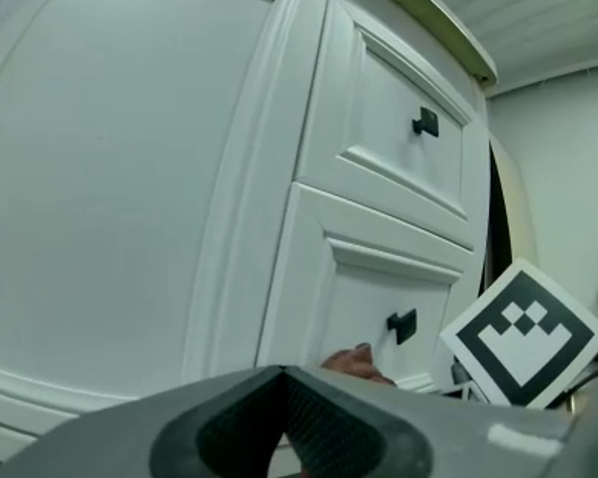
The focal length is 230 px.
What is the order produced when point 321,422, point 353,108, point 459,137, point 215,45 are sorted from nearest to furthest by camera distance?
point 321,422 < point 215,45 < point 353,108 < point 459,137

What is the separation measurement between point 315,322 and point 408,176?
176 millimetres

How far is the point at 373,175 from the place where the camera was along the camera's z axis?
0.675 ft

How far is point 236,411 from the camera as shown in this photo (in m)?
0.068

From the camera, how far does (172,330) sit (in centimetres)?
13.1

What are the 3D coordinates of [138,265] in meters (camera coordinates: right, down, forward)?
(-0.099, 0.016, 0.123)

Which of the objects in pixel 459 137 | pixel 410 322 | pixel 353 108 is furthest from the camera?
pixel 459 137

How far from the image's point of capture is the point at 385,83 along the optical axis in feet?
0.730

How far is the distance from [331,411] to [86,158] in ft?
0.613

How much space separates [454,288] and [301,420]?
0.282 metres

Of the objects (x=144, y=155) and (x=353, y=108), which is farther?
(x=353, y=108)

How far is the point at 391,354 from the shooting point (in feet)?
0.750

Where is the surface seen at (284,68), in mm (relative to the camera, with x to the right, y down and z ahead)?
(-9, -139, 165)

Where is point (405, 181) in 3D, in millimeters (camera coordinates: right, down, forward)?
(109, -59, 226)

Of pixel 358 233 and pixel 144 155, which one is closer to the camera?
pixel 144 155

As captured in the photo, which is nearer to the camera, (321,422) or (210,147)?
(321,422)

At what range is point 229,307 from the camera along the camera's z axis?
0.146 metres

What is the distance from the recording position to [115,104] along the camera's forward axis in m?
0.113

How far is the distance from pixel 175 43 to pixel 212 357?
0.761 ft

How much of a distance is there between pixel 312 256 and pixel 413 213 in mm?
132

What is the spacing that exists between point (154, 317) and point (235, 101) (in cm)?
16.0

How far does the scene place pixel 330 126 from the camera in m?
0.183

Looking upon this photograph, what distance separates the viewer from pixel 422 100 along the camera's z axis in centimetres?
25.3
